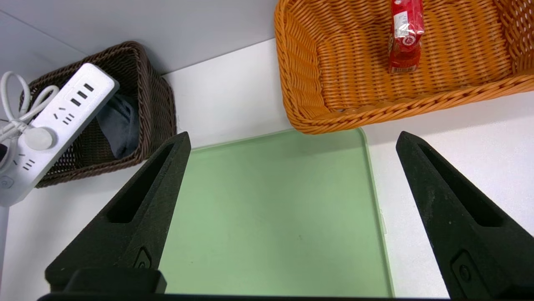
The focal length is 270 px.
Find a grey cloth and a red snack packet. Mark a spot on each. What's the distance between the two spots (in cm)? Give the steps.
Grey cloth: at (117, 116), depth ≈ 45.8 cm
Red snack packet: at (406, 32), depth ≈ 27.5 cm
Gap in the image plane ≈ 40.3 cm
Depth gap = 45.8 − 27.5 = 18.3 cm
Distance = √(gap in the image plane² + depth gap²) = √(40.3² + 18.3²) = 44.3 cm
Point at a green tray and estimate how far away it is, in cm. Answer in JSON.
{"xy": [275, 232], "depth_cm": 39.1}
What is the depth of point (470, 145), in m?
0.327
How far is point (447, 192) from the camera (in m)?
0.082
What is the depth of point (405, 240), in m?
0.333
